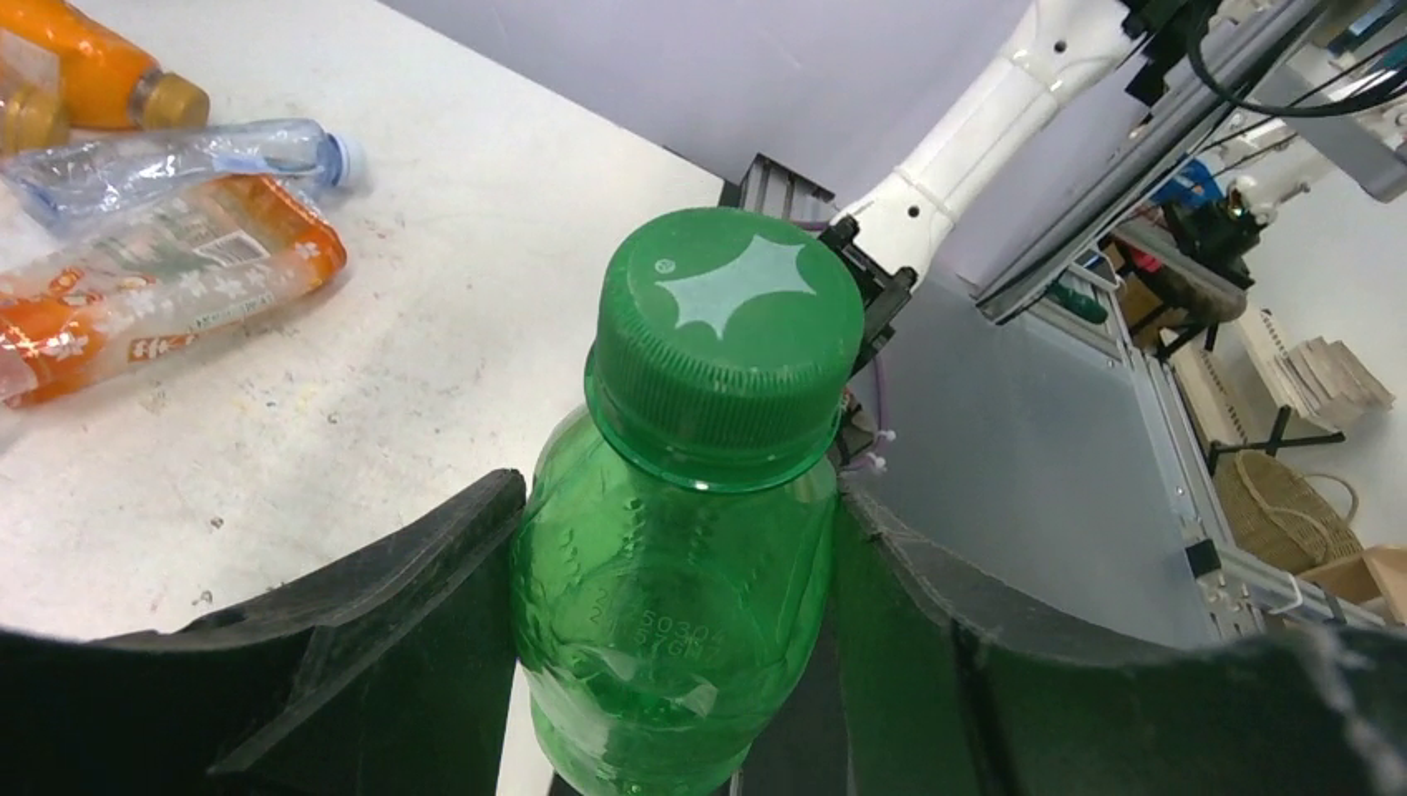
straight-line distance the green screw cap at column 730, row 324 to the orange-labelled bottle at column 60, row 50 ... 0.521 meters
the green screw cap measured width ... 0.026 meters
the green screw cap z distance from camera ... 0.071 meters
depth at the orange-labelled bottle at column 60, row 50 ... 0.396 meters
